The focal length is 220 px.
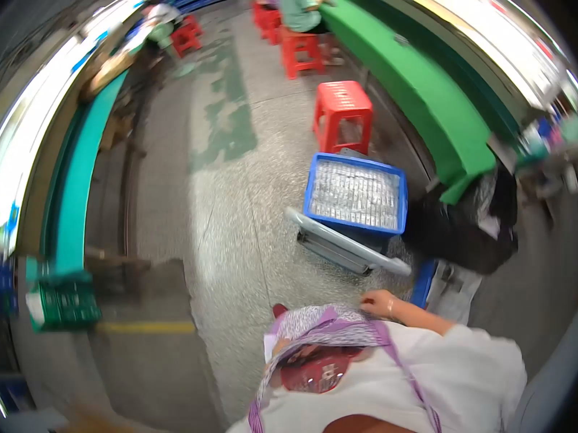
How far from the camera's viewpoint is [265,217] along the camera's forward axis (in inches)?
57.36

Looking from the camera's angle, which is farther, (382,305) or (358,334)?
(382,305)

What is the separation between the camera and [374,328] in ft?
0.860

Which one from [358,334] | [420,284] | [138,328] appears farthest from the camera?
[138,328]

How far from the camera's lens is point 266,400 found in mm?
211

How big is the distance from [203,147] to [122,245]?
1112 millimetres

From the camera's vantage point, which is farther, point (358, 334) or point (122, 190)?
point (122, 190)

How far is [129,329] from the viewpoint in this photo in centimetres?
138.2

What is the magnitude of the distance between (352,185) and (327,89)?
62.4 cm

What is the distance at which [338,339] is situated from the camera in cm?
26.8

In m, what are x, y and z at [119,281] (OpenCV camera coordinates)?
(-1.494, 0.565, 1.486)

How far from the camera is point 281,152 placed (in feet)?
5.184

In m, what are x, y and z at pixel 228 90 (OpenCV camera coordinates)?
(-0.560, -1.228, 1.830)

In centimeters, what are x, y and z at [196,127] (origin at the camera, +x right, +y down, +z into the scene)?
(-81.0, -80.9, 175.9)

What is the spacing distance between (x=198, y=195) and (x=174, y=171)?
0.341 metres

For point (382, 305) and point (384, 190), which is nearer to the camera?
point (382, 305)

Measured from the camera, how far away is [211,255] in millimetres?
1426

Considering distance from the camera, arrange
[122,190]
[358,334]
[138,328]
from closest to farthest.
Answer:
[358,334]
[138,328]
[122,190]

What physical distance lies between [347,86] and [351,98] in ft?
0.310

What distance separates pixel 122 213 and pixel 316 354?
2.010m

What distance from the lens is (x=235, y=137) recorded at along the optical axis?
167.6 centimetres

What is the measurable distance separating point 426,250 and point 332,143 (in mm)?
900

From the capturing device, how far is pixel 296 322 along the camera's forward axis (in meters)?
0.706
